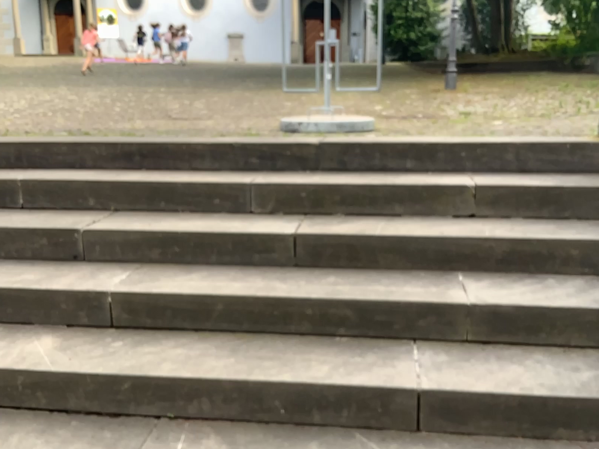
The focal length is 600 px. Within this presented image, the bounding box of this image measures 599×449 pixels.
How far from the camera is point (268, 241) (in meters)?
2.50

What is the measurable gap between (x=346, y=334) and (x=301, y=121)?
62.9 inches

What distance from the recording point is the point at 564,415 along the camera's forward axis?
1.75 meters

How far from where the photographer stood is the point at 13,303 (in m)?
2.34

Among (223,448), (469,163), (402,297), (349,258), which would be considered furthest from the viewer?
(469,163)

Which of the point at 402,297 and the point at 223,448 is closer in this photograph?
the point at 223,448

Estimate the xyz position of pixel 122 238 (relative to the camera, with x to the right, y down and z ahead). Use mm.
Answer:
(-752, 61, 2568)

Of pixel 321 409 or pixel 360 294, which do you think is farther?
pixel 360 294

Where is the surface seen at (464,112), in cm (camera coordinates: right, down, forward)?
(115, -78, 416)

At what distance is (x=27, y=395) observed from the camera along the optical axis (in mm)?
2007

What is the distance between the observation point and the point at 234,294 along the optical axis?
2.21 m

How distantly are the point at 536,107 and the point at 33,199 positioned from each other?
11.1 ft

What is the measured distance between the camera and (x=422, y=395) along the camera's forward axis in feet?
5.96

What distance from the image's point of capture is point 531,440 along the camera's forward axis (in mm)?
1727

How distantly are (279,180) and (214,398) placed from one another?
1.17 metres

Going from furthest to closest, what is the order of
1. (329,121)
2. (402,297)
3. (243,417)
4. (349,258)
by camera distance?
1. (329,121)
2. (349,258)
3. (402,297)
4. (243,417)

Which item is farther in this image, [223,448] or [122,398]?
[122,398]

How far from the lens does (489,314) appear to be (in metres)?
2.03

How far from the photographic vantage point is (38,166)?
3024 millimetres

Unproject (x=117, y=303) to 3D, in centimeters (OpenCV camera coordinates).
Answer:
(-68, 30, 226)

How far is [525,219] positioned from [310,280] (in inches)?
36.4

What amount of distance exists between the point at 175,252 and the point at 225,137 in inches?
31.1

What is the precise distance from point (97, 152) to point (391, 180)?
152 cm
